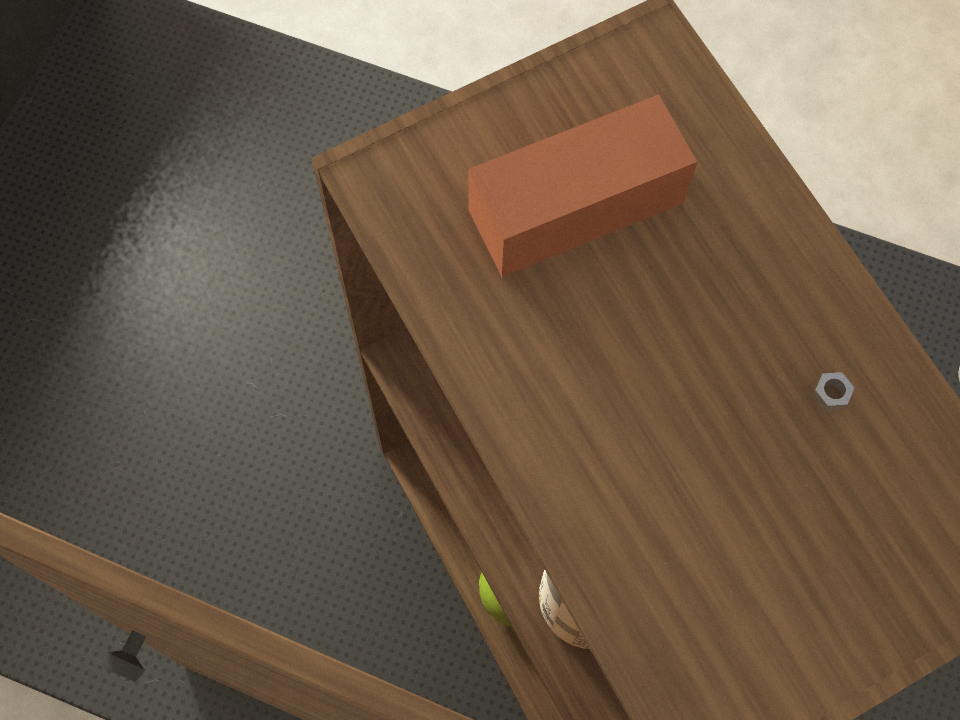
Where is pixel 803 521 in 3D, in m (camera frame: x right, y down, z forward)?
(0.148, 0.074, 0.585)

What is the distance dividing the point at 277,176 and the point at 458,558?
16.23 inches

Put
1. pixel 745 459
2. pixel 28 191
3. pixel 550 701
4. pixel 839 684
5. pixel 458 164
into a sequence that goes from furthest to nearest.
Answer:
1. pixel 28 191
2. pixel 550 701
3. pixel 458 164
4. pixel 745 459
5. pixel 839 684

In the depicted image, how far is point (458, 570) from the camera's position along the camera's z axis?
42.90 inches

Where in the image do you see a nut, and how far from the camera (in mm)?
(836,382), 604 mm

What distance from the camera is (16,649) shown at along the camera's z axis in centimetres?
107.2

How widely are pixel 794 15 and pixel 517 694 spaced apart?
4.710ft

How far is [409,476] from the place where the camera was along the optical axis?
1.119 m

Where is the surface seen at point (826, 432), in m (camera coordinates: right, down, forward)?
(0.163, 0.034, 0.601)

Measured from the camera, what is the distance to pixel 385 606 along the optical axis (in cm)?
108.6

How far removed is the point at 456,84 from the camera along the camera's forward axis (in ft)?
6.752

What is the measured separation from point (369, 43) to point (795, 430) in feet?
5.301

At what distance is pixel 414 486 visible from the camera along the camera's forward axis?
111.5cm

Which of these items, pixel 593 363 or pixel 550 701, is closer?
pixel 593 363

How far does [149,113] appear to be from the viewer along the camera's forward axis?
49.38 inches

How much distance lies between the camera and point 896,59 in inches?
81.85

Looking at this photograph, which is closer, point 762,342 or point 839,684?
point 839,684

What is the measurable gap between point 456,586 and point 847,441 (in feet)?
1.787
